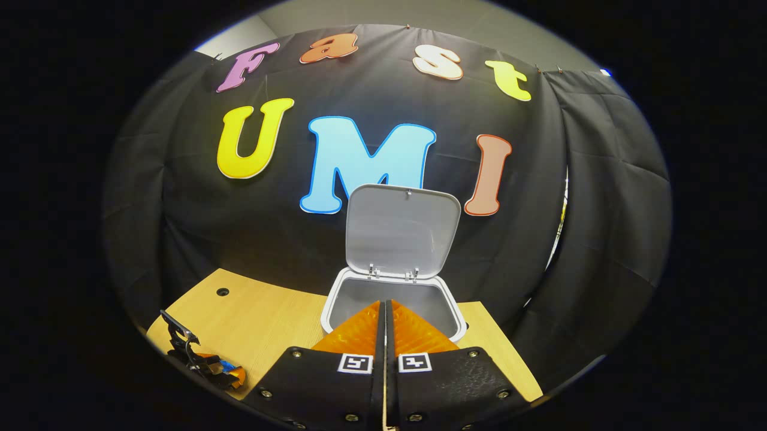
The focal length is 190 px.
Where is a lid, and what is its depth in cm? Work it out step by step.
Position in the image: (400, 217)
Opposite edges: (346, 225), (452, 238)
Apparent span = √((452 − 346)² + (238 − 225)²) = 107 px
True span ≈ 19.0 cm
Depth = focal length × true span ÷ apparent span = 190 × 19.0 ÷ 107 = 33.7 cm
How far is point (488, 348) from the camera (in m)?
0.398
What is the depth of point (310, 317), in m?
0.493
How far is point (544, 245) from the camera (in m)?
0.528
